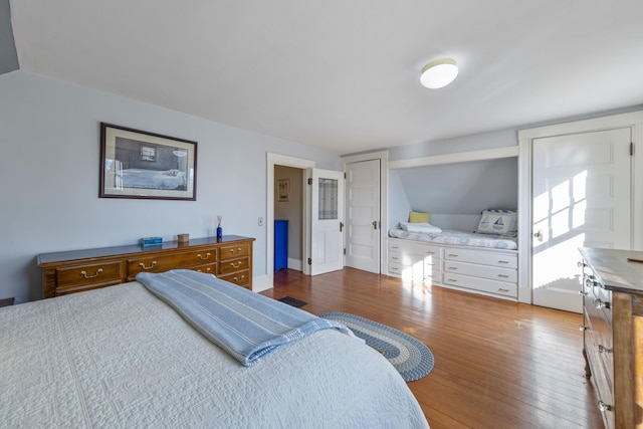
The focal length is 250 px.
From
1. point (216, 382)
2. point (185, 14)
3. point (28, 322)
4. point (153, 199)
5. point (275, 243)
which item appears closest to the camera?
point (216, 382)

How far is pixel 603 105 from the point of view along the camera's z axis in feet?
8.73

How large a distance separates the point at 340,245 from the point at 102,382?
4324 mm

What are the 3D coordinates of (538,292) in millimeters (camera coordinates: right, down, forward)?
(2707, 980, 3184)

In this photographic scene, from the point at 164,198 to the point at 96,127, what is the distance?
843mm

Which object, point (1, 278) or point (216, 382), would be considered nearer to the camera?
point (216, 382)

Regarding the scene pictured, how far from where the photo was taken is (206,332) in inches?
37.0

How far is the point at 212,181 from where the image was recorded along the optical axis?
320cm

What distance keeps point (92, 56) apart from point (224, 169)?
1.62 meters

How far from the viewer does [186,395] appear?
0.65m

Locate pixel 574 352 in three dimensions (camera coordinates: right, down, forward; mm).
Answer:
(2136, 1164, 2152)

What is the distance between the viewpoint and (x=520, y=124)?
10.6 ft

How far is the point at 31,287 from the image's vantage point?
2057 mm

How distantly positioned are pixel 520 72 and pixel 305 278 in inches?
144

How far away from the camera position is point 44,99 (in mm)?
2117

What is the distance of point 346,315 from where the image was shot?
2.81m

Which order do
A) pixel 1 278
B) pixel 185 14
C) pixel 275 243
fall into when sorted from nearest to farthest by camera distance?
pixel 185 14 → pixel 1 278 → pixel 275 243

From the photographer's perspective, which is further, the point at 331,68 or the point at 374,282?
the point at 374,282

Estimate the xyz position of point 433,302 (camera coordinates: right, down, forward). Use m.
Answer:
(1.43, 1.13, 3.26)

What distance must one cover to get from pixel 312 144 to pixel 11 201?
11.3 feet

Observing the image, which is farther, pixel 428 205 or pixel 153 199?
pixel 428 205

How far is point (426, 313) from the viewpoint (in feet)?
9.57

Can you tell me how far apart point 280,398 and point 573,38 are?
2508 millimetres
